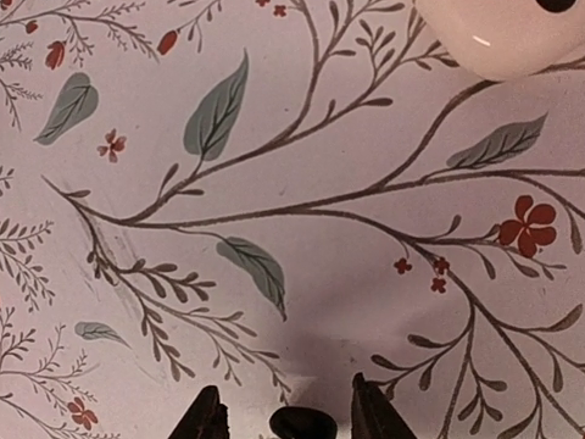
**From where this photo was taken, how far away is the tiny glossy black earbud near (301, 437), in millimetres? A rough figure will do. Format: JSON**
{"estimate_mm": 100}

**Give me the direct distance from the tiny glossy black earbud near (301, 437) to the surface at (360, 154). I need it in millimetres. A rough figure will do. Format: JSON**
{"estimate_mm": 76}

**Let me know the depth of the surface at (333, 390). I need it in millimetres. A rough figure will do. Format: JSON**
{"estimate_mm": 109}

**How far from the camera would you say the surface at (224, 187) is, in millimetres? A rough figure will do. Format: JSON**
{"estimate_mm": 115}

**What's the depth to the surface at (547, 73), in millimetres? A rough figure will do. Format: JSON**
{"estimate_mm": 91}

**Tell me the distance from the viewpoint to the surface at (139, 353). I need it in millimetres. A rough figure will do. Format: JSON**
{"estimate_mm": 125}

